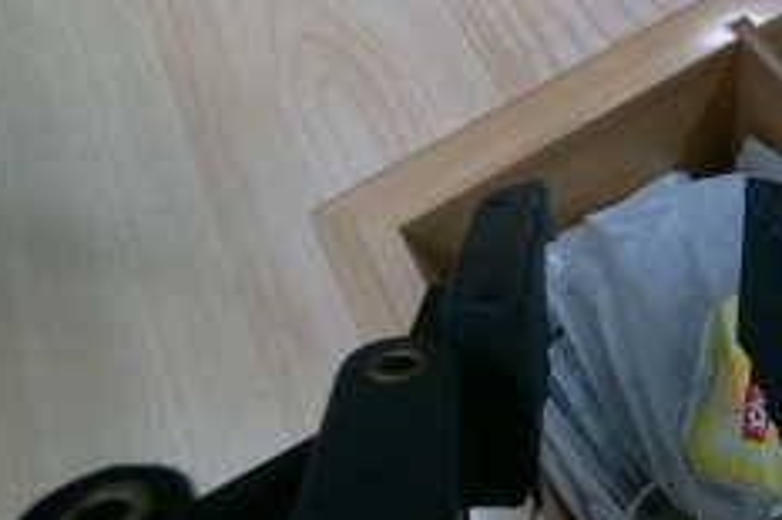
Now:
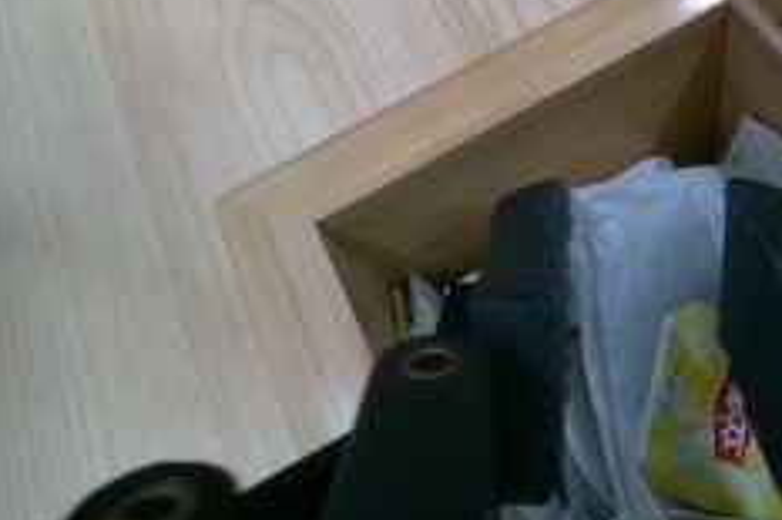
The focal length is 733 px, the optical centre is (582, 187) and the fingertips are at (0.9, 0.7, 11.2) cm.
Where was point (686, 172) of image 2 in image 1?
[704, 182]
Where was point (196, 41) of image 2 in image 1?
[254, 76]
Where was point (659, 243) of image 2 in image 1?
[682, 245]
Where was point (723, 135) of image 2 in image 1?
[733, 153]
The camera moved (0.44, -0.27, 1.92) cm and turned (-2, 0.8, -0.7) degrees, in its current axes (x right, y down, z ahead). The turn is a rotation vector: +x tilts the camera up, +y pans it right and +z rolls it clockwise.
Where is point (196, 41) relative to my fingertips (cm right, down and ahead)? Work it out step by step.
Same point in image 1: (254, 76)
Lens distortion: small
Corrected for the turn = (254, 76) rotated by (2, -0.8, 0.7) degrees = (241, 45)
Disparity in x = 241 - 196 = 45 px
Pixels from centre = 241 - 582 = -341 px
Depth = (focal length · move right - pixels from centre · move ahead) / disparity = (733 · 0.44 - (-341) · 1.92) / 45 = (322.52 - (-654.72)) / 45 = 977.24 / 45 = 21.7 cm
Right of the camera = (x - centre x) · depth / focal length = (196 - 582) · 21.7 / 733 = -11.4 cm
Down from the camera = (y - centre y) · depth / focal length = (41 - 187) · 21.7 / 733 = -4.3 cm
From the fingertips = (right, down, depth) - fingertips = (-11.4, -4.3, 21.7) - (0.9, 0.7, 11.2) = (-12.3, -5.0, 10.5) cm
Between the fingers? no
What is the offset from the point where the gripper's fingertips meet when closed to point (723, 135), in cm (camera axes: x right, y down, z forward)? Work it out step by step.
Same point in image 1: (733, 153)
Lens distortion: small
Corrected for the turn = (733, 153) rotated by (2, -0.8, 0.7) degrees = (723, 129)
Disparity in y = 129 - 135 = -6 px, too small to triangulate
Depth ≈ 13.0 cm
Right of the camera = (x - centre x) · depth / focal length = (723 - 582) · 13.0 / 733 = 2.5 cm
Down from the camera = (y - centre y) · depth / focal length = (135 - 187) · 13.0 / 733 = -0.9 cm
From the fingertips = (right, down, depth) - fingertips = (2.5, -0.9, 13.0) - (0.9, 0.7, 11.2) = (1.6, -1.6, 1.8) cm
Between the fingers? no
